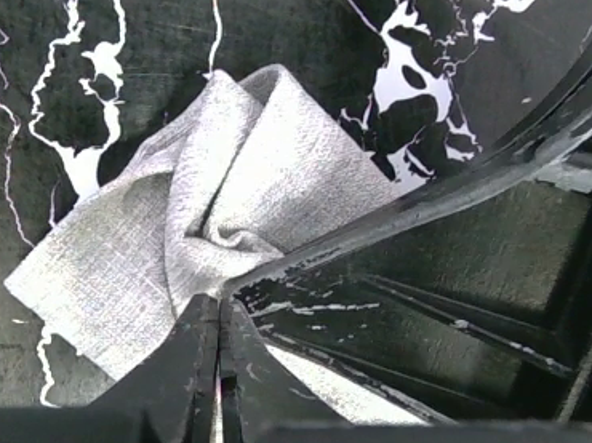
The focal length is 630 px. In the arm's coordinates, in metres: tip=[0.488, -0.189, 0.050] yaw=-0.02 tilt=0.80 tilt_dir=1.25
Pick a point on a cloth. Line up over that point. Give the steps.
Cloth: pixel (252, 175)
Going straight down, the gripper lands at: (189, 287)
Error right in the image: about 0.013 m
Error up in the image: about 0.034 m
Image right, in the arm's axes = (cos(yaw), sin(yaw)) = (cos(-0.02), sin(-0.02)) = (1.000, -0.020)
Image up, in the arm's axes = (-sin(yaw), cos(yaw)) = (0.020, 1.000)
Move = error right * image right + error up * image up = 0.013 * (1.000, -0.020) + 0.034 * (0.020, 1.000) = (0.014, 0.034) m
Goal = tip + move = (0.488, -0.189) + (0.014, 0.034) = (0.502, -0.155) m
Length of the move = sqrt(0.014^2 + 0.034^2) = 0.037 m
Lined up already (within 0.02 m)? 0.037 >= 0.02, so no
